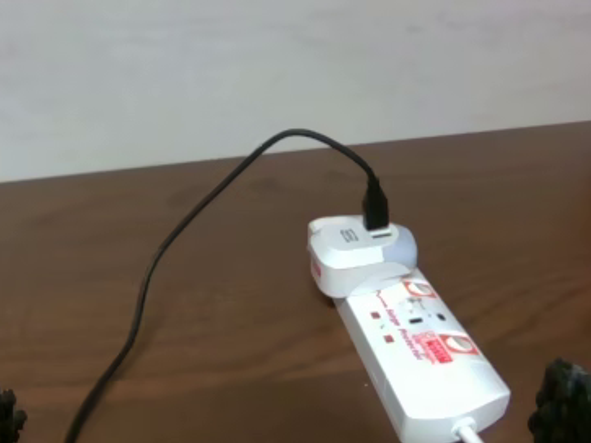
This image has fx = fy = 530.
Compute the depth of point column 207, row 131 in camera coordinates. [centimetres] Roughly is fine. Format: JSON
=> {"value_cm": 60}
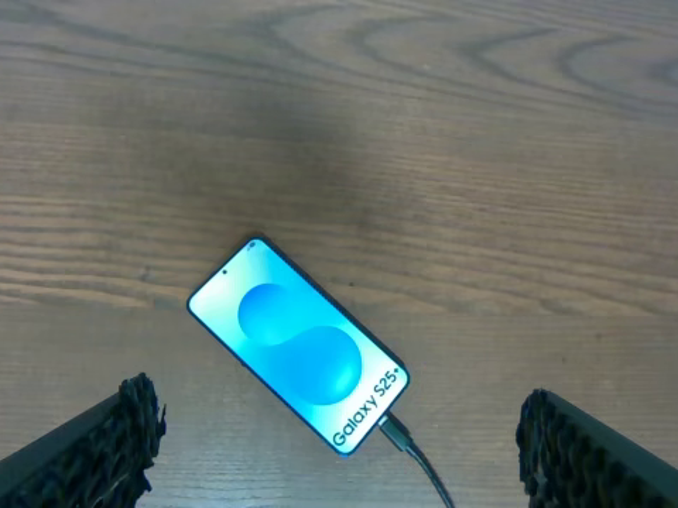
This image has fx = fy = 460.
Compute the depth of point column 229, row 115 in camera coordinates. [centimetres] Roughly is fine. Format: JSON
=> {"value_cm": 38}
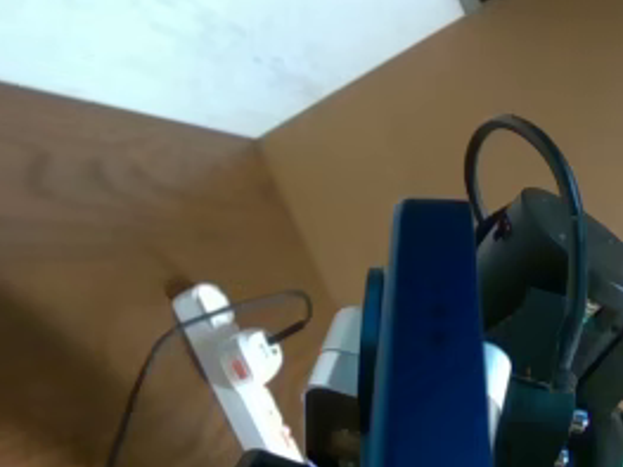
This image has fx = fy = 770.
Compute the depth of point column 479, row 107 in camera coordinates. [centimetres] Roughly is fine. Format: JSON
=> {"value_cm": 104}
